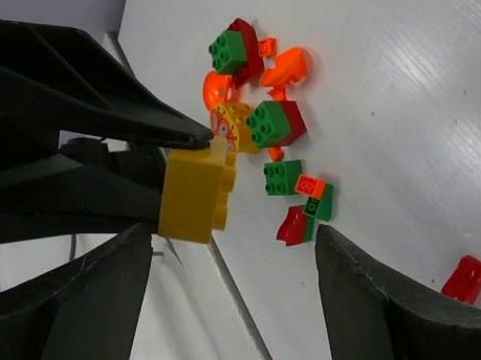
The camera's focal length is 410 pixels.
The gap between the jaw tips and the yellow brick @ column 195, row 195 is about 2.0 centimetres.
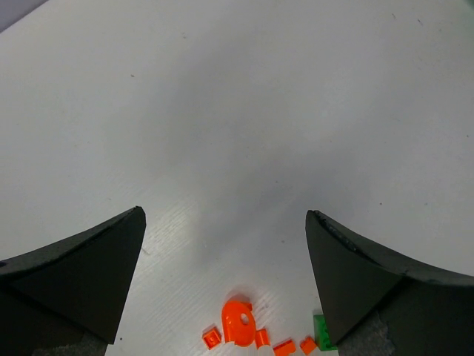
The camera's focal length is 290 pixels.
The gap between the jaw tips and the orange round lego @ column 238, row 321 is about 21.6 centimetres.
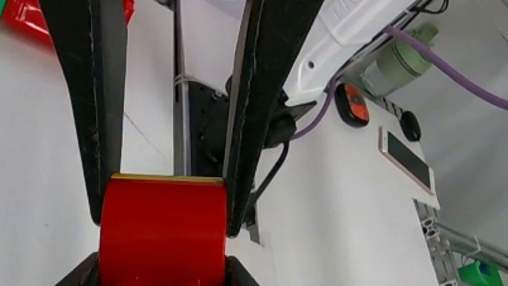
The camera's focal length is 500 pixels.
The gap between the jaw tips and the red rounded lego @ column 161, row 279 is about 2.4 centimetres.
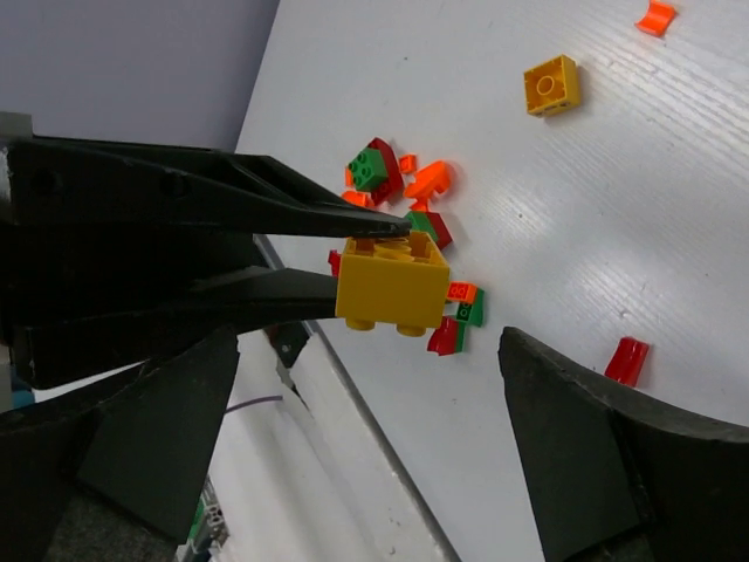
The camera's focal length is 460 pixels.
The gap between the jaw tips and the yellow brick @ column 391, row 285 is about 2.4 centimetres.
